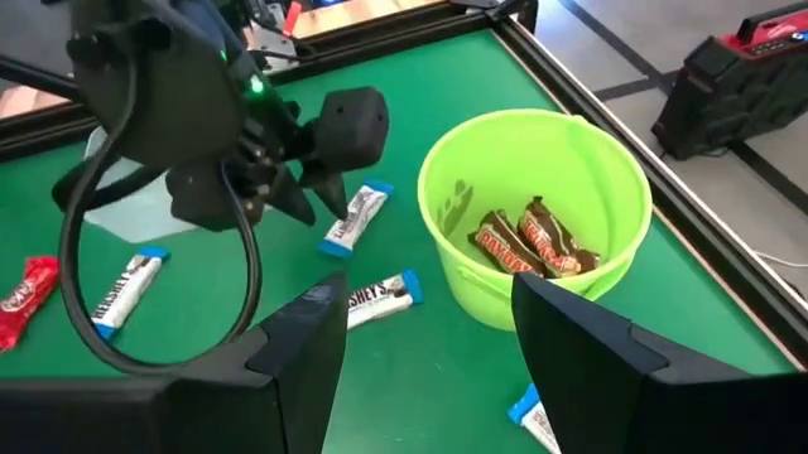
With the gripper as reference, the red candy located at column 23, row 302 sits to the left.
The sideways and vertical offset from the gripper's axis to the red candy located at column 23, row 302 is 14.0 inches left and 5.5 inches down.
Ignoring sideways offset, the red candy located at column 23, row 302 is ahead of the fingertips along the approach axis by 8.8 inches.
